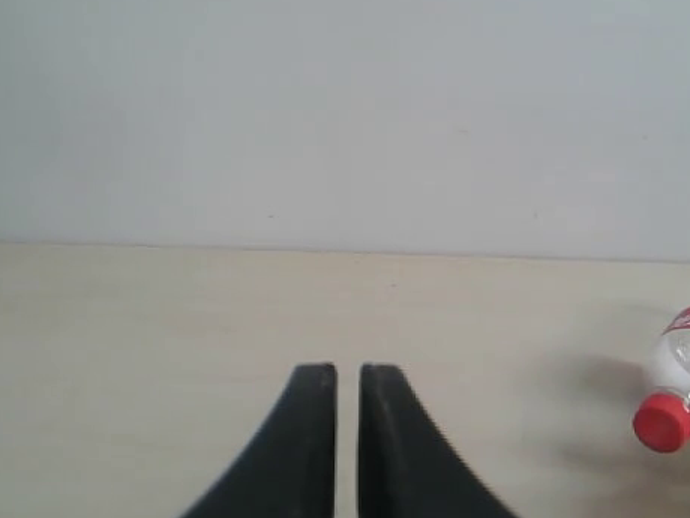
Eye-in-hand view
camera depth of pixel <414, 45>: 60.1 centimetres
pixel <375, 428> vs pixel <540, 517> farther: Pixel <540, 517>
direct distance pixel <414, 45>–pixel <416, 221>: 16.7 centimetres
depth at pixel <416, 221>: 69.2 centimetres
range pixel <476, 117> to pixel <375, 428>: 57.1 centimetres
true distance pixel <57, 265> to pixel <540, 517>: 46.1 centimetres
